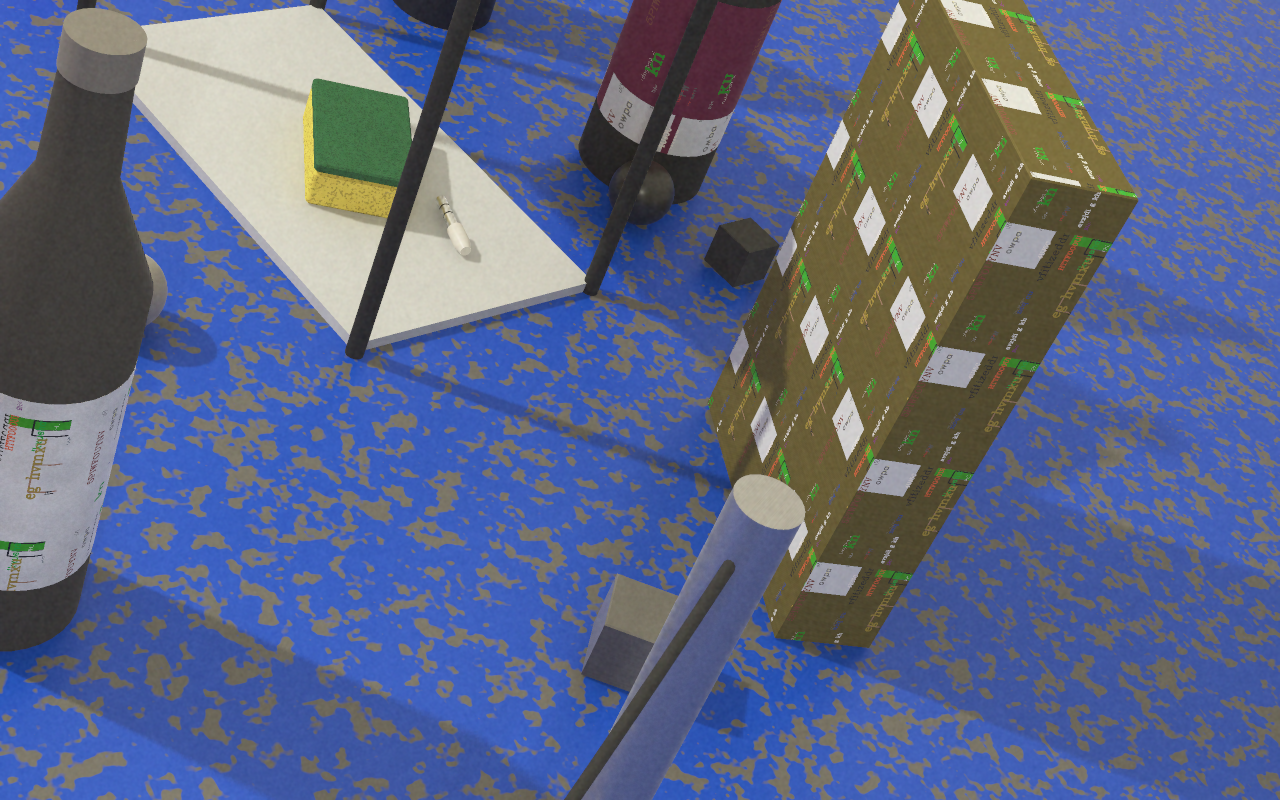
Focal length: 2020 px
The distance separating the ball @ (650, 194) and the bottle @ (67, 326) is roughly 0.57 m.
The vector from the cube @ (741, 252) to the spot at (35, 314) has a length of 0.60 m.
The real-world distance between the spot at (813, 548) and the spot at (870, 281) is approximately 0.14 m.
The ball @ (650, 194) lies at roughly 1.29 m from the camera.
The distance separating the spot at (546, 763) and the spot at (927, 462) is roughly 0.24 m.
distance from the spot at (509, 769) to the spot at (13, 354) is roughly 0.31 m
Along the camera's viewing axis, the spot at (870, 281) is 1.02 m out.
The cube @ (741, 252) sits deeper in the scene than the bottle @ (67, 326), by 0.51 m.
